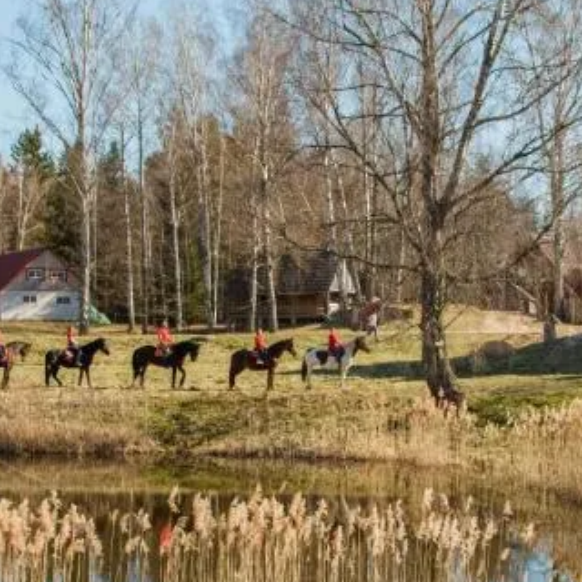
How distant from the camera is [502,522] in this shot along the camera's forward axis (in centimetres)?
1531

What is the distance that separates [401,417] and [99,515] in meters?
7.47

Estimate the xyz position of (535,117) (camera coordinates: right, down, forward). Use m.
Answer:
(6.46, -4.58, 33.74)

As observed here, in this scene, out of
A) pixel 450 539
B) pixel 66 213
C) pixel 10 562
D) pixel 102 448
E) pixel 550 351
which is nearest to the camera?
pixel 450 539

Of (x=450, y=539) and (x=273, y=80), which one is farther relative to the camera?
(x=273, y=80)

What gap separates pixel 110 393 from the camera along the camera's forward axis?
26564 mm

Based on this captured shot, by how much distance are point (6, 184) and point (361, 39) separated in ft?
175

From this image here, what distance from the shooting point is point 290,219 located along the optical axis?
46777 mm

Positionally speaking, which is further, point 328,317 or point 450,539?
point 328,317

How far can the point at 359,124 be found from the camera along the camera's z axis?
3842cm

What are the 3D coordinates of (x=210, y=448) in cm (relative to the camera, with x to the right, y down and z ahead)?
(-149, 290, 2352)

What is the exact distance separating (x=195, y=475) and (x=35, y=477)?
258 cm

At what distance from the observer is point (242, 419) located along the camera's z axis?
80.4 ft

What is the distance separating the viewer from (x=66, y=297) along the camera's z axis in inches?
2462

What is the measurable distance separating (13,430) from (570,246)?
2844 cm

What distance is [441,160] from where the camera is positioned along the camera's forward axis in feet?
84.1

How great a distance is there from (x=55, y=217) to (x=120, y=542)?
167 feet

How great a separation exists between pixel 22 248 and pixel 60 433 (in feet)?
150

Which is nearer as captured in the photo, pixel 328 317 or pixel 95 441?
pixel 95 441

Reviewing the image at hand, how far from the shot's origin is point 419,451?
20854 millimetres

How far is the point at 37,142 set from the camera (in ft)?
236

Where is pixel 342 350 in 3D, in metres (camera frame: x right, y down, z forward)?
(1.15, 1.32, 28.37)

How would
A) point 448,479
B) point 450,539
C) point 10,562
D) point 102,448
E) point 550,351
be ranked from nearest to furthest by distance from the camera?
point 450,539
point 10,562
point 448,479
point 102,448
point 550,351
